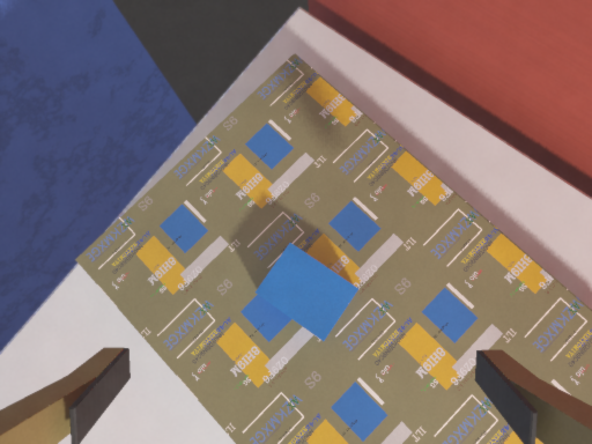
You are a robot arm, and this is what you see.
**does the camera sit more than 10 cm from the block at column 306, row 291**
Yes.

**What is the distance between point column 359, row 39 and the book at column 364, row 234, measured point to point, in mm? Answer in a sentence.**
The distance of point column 359, row 39 from the book at column 364, row 234 is about 136 mm.

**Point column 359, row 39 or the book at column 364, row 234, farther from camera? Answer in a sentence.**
Of point column 359, row 39 and the book at column 364, row 234, the camera is farther from point column 359, row 39.

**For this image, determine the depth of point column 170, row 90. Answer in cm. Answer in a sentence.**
From where the picture was taken, point column 170, row 90 is about 75 cm away.

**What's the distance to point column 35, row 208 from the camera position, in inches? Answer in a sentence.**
Seen from the camera, point column 35, row 208 lies at a depth of 26 in.

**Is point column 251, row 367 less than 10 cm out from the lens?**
No.

